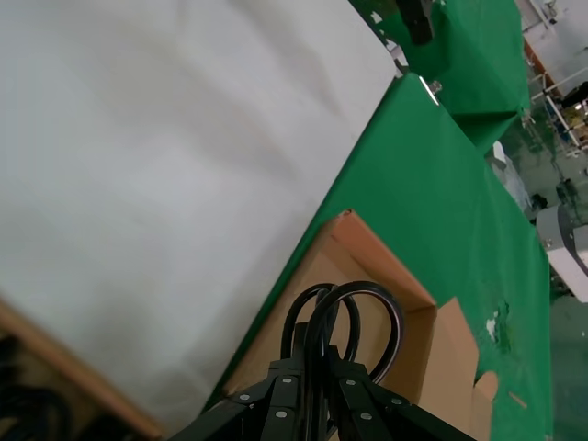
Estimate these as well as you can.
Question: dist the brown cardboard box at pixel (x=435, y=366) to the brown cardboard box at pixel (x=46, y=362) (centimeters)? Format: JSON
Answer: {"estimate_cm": 39.3}

